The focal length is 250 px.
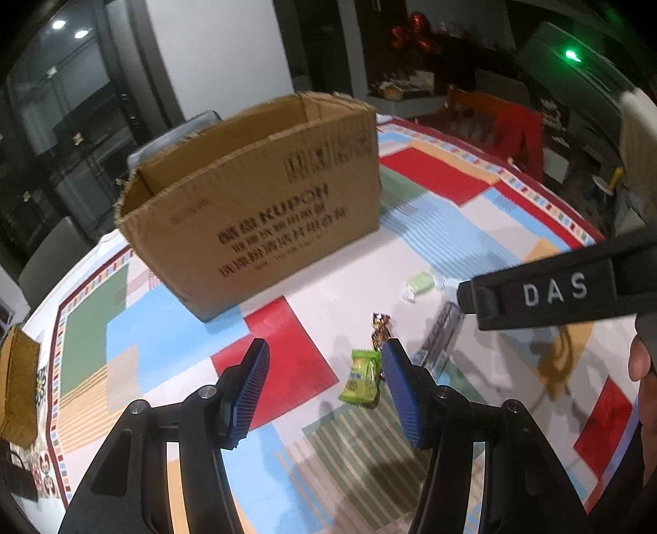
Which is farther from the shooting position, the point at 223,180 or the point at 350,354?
the point at 350,354

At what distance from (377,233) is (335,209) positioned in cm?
7.6

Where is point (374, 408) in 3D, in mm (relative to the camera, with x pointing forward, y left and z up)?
(175, -38, -100)

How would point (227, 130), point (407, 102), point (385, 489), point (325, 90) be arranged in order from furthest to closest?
point (325, 90), point (407, 102), point (227, 130), point (385, 489)

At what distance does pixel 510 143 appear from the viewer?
0.50 m

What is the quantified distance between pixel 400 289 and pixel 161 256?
0.21 m

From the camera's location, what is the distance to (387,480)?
0.453 ft

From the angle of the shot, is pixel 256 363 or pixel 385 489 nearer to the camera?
pixel 256 363

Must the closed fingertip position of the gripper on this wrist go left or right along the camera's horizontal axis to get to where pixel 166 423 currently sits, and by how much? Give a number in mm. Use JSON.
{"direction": "left", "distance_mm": 54}

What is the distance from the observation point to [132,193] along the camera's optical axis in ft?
0.59

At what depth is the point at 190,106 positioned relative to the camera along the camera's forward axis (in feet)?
2.84

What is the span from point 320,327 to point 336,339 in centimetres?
2.0

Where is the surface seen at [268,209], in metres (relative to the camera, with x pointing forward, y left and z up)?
(0.195, 0.046, 0.056)

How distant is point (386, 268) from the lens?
0.836 ft

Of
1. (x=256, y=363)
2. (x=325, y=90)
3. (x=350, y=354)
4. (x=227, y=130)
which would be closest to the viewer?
(x=256, y=363)

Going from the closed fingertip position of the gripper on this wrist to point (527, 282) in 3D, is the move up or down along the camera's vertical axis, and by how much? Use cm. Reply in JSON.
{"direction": "up", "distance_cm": 3.4}

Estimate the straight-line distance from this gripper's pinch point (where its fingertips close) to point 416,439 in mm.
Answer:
73

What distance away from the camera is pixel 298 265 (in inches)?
10.23

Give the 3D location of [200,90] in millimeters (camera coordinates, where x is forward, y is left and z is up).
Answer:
(839, 593, 893)

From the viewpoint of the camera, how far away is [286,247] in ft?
0.77

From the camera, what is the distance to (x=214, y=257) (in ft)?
0.65

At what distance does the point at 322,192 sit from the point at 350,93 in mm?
2793

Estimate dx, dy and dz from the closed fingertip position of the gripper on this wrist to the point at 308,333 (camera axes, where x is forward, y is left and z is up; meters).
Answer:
(0.094, 0.015, -0.014)

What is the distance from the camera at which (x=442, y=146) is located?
411 mm

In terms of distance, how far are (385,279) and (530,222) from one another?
24.2cm

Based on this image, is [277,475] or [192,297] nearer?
[277,475]

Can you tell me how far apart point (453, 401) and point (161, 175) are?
334mm
